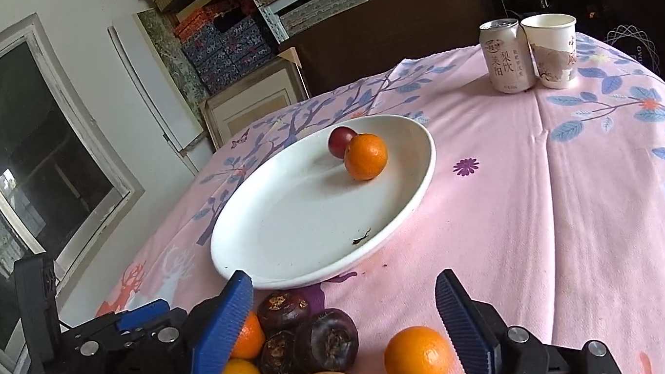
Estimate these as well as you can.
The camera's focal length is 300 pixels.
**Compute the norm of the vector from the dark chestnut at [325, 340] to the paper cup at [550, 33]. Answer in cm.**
36.4 cm

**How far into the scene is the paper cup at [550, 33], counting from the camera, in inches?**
9.4 in

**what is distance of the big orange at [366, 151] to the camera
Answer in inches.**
11.4 in

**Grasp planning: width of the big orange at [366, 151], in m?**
0.043 m

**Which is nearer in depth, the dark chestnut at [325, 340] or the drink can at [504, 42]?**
the dark chestnut

